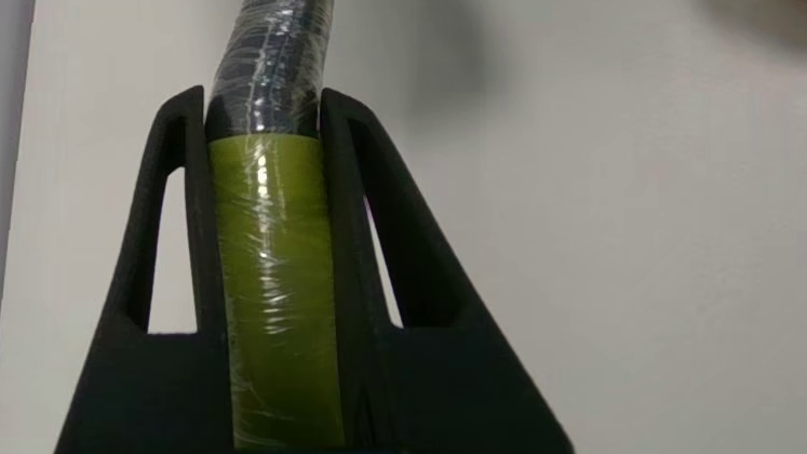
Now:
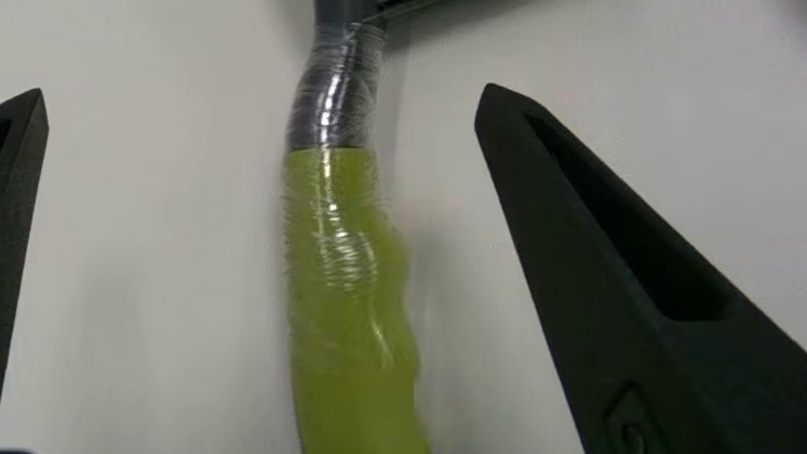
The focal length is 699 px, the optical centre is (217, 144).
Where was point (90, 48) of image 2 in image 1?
[120, 63]
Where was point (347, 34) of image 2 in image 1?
moved
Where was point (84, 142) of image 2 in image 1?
[119, 147]
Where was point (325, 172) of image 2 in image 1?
moved
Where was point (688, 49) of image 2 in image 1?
[636, 44]
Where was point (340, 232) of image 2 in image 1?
moved
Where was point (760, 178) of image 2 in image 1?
[698, 153]
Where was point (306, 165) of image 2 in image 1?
moved
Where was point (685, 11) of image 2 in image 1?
[633, 11]
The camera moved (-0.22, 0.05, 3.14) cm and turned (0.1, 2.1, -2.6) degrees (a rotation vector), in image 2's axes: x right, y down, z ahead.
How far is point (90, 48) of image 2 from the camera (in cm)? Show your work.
Match in image 1: (120, 63)
Lens distortion: small
Without the rotation = (120, 63) rotated by (-0.1, -2.1, 2.6) degrees = (98, 59)
Disparity in y = 59 - 48 = 11 px
Pixels from centre = 59 - 144 = -85 px
Depth = (focal length × move down - pixels from centre × move ahead) / disparity = (699 × 0.05 - (-85) × 3.14) / 11 = (34.95 - (-266.9)) / 11 = 301.85 / 11 = 27.4 cm
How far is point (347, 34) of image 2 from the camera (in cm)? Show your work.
Match in image 1: it moved, so can't triangulate
Depth ≈ 18.2 cm
